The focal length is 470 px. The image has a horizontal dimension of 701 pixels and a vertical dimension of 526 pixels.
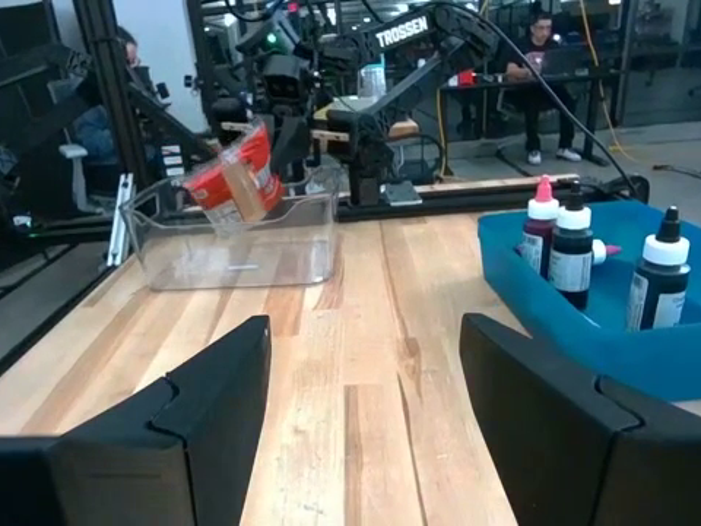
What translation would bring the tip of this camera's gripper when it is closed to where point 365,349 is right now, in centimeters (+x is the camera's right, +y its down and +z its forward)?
(0.7, 6.0, 31.8)

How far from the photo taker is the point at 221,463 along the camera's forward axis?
7.0 centimetres

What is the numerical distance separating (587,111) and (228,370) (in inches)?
200.25

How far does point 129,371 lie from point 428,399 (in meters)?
0.26

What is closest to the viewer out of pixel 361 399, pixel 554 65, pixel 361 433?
pixel 361 433

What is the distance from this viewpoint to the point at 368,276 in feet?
1.85

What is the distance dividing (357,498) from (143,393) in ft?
0.82

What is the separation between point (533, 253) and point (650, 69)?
5.10 m

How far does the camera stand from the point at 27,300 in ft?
8.76

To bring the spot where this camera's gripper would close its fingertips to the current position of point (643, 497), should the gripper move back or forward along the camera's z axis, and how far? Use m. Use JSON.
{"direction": "back", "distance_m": 0.053}

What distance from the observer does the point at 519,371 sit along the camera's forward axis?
0.270 ft

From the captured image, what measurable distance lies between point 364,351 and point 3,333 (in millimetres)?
2582

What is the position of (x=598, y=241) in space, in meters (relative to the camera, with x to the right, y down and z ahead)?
(0.276, -0.024, 0.535)

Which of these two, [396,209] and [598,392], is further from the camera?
[396,209]

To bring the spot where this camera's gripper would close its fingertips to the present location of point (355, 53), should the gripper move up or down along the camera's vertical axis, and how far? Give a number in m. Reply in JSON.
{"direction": "up", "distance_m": 0.308}

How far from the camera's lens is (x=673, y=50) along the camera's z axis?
14.376 ft

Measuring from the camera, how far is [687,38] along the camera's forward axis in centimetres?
433.8

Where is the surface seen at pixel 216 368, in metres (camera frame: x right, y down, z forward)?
(-0.022, 0.017, 0.076)

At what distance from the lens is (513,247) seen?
1.734ft

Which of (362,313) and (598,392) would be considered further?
(362,313)

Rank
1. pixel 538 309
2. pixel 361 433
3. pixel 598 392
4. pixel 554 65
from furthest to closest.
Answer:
pixel 554 65
pixel 538 309
pixel 361 433
pixel 598 392

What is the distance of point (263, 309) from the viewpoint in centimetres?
51.0

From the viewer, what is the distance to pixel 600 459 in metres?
0.06

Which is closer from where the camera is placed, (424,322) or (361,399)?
(361,399)

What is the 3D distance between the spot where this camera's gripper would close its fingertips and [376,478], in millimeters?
221

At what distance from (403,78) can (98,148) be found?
2111 millimetres

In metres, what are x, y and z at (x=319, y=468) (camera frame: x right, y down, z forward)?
(-0.020, 0.133, 0.306)
